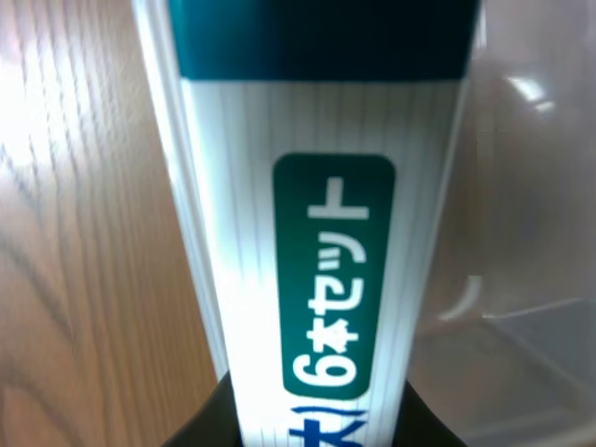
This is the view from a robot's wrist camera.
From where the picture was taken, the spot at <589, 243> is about 11 inches away.
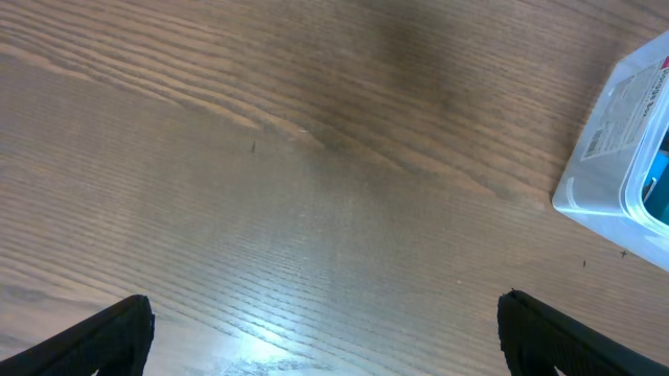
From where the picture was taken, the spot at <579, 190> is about 11 inches away.
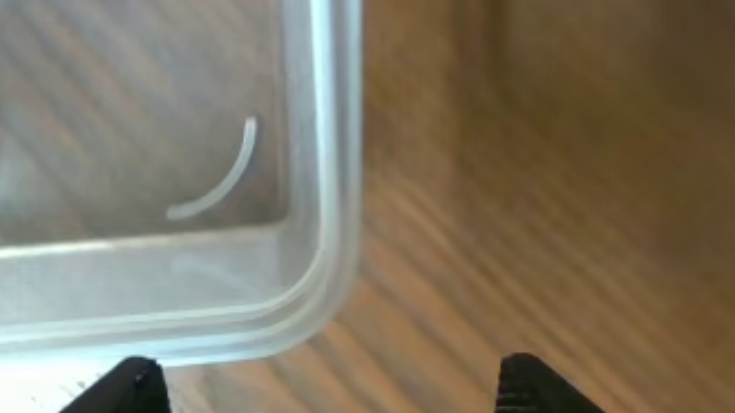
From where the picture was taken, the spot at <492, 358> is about 9 inches away.
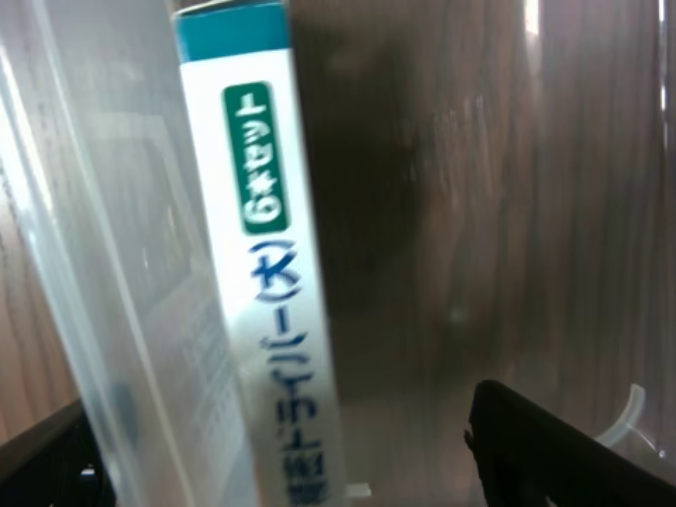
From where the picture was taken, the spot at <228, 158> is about 3 inches away.
